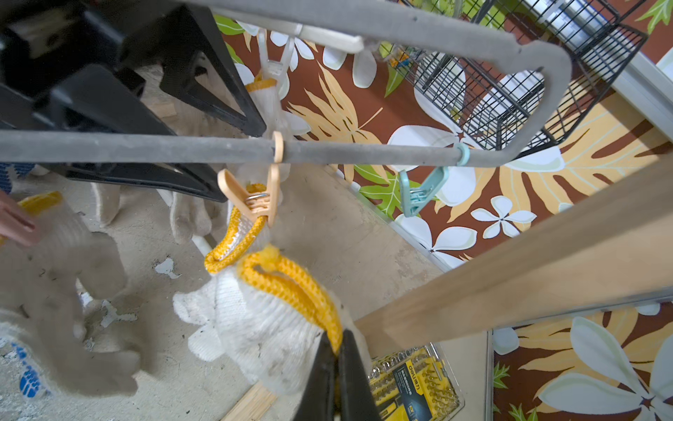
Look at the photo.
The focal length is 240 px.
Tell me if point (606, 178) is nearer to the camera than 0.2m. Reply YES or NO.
NO

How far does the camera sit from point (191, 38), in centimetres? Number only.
14.8

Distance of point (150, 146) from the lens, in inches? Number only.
3.4

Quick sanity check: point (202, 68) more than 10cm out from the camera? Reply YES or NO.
YES

